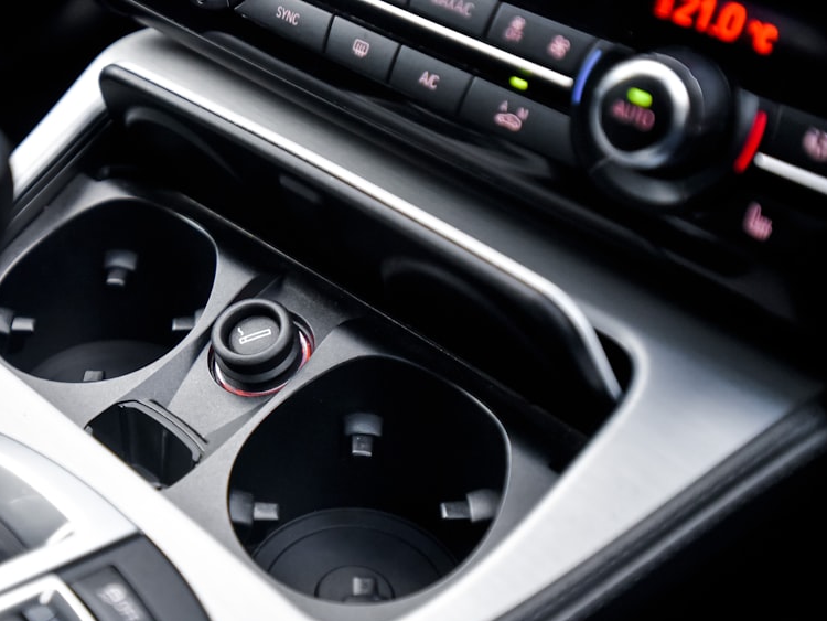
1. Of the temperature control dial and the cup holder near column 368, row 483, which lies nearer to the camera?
The temperature control dial, I think.
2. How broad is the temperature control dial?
Somewhere near 1.7 inches.
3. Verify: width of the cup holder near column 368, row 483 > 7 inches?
no
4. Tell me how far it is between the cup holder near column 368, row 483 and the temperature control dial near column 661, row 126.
roughly 6.4 inches
